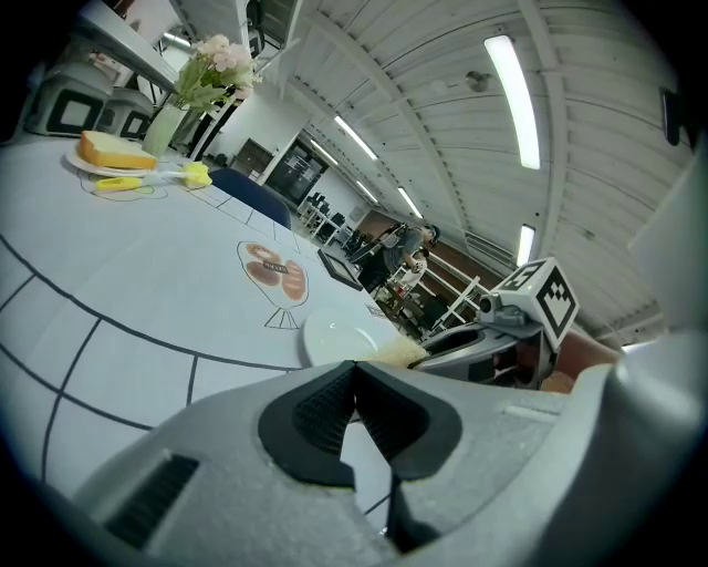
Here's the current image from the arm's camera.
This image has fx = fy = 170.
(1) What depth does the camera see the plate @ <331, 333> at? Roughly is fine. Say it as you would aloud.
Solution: Twenty-one centimetres
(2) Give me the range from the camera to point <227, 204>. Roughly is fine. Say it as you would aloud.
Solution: Thirty-one centimetres
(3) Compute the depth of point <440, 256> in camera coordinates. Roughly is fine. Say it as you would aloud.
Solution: Four hundred twenty centimetres
